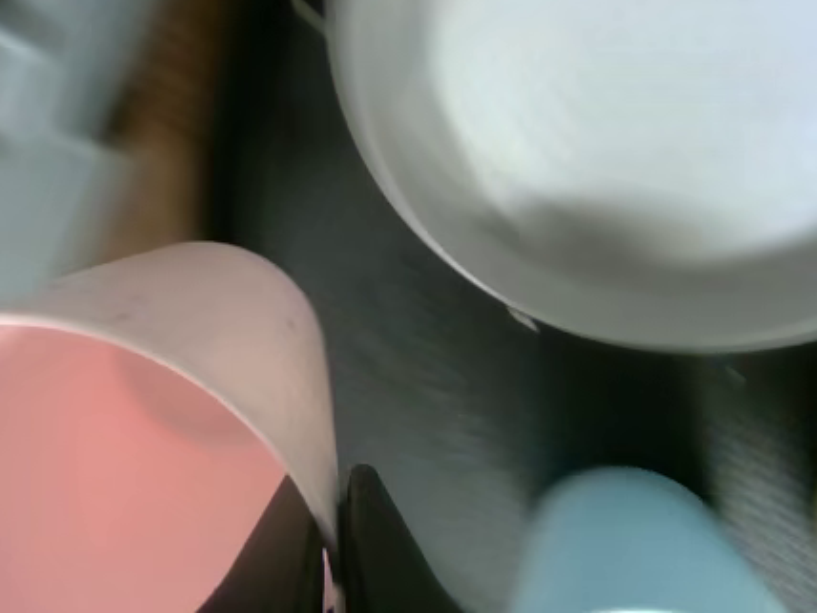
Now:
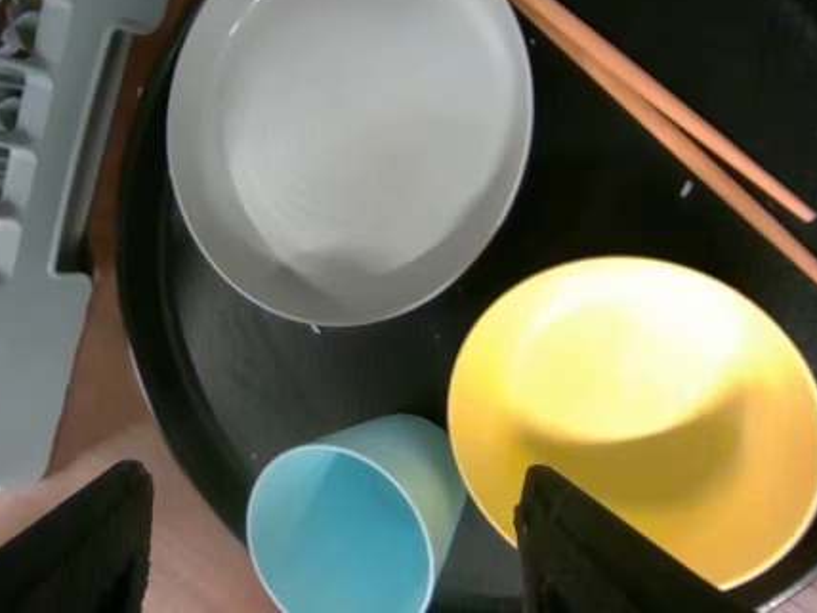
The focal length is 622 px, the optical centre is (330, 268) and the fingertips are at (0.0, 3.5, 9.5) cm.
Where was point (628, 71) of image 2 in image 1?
out of view
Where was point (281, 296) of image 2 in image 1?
[480, 255]
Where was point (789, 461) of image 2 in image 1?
out of view
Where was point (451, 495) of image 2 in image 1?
out of view
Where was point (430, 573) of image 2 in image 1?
out of view
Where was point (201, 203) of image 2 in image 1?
[379, 97]
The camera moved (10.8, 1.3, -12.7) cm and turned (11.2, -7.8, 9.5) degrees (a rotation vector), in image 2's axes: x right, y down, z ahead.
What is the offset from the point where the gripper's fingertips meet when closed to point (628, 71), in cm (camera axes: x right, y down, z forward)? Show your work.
In image 1: out of view, so can't triangulate
Depth by eye ≈ 23.7 cm
Right of the camera ≈ 11.5 cm
Down from the camera ≈ -7.6 cm
Offset = (right, down, depth) - fingertips = (11.5, -7.6, 23.7) - (0.0, 3.5, 9.5) = (11.5, -11.1, 14.2) cm
Between the fingers? no
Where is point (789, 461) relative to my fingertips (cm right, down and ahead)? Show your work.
In image 1: out of view, so can't triangulate
Depth by eye ≈ 20.3 cm
Right of the camera ≈ 15.2 cm
Down from the camera ≈ 6.4 cm
Offset = (right, down, depth) - fingertips = (15.2, 6.4, 20.3) - (0.0, 3.5, 9.5) = (15.2, 2.9, 10.8) cm
Between the fingers? no
